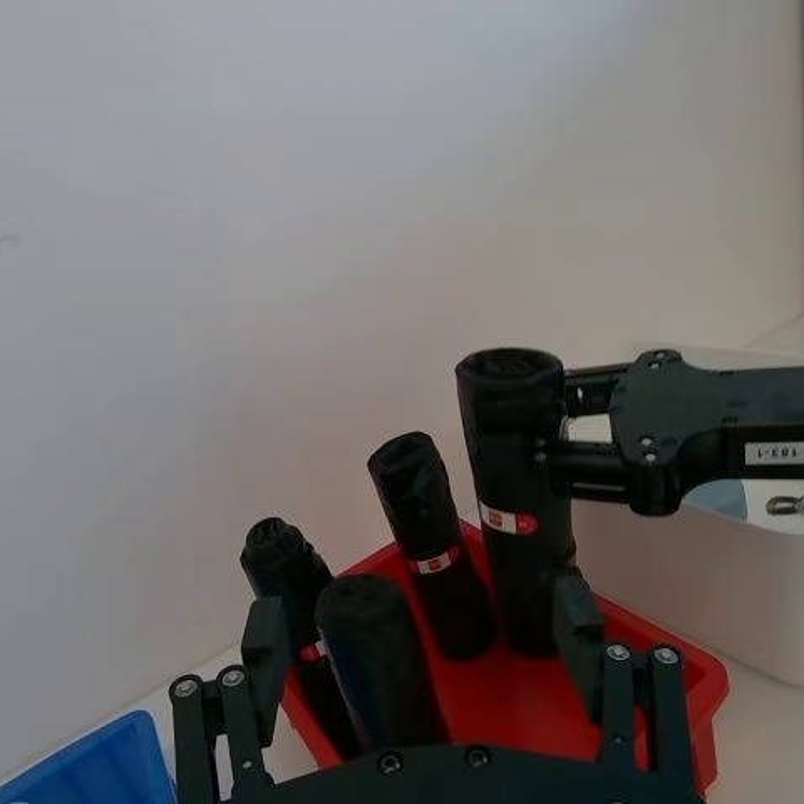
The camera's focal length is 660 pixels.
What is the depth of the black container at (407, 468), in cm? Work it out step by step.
Real size ≈ 3.8 cm
Opposite edges: (404, 558), (460, 537)
Size in the image = √((460 - 404)² + (558 - 537)²) = 60 px
Depth = focal length × real size / size in the image = 660 × 3.8 / 60 = 41.8 cm
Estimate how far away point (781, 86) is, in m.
0.74
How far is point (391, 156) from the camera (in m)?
0.53
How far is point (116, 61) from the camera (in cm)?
42.9
